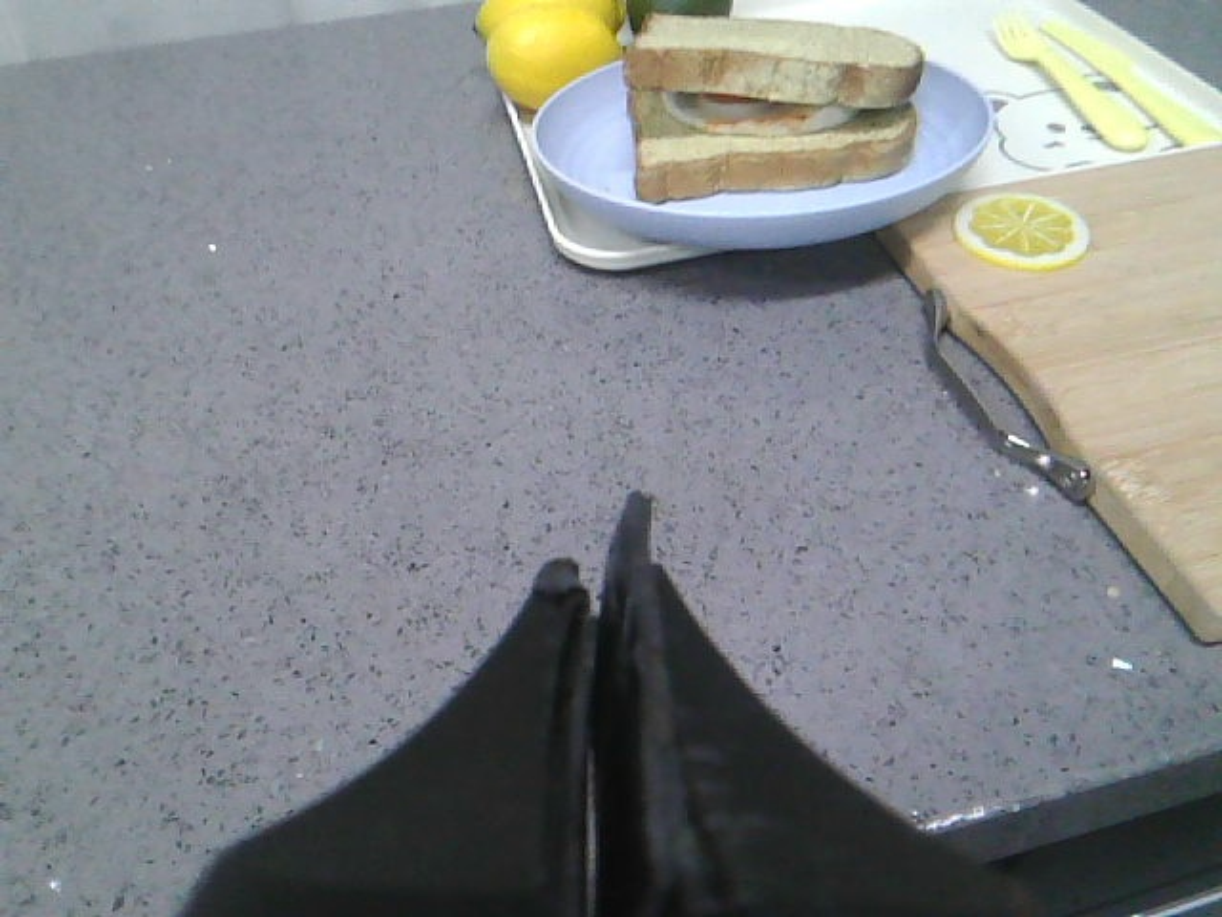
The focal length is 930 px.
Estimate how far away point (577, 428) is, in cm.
37.5
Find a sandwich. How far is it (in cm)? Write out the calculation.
Pixel: (739, 104)
Edge pixels: (629, 107), (913, 107)
Span in the image = 913 - 629 = 284 px
Real span ≈ 14.4 cm
Distance = focal length · real span / span in the image = 930 · 14.4 / 284 = 47.2 cm
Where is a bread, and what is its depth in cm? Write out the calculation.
Pixel: (760, 58)
Edge pixels: (629, 46), (920, 73)
Span in the image = √((920 - 629)² + (73 - 46)²) = 292 px
Real span ≈ 13.6 cm
Distance = focal length · real span / span in the image = 930 · 13.6 / 292 = 43.3 cm
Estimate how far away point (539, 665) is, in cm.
8.7
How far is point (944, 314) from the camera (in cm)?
39.5
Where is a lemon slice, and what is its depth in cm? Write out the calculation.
Pixel: (1012, 230)
Edge pixels: (955, 232), (1087, 232)
Span in the image = 1087 - 955 = 132 px
Real span ≈ 5.7 cm
Distance = focal length · real span / span in the image = 930 · 5.7 / 132 = 40.2 cm
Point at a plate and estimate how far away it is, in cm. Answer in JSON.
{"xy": [583, 128], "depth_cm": 50.9}
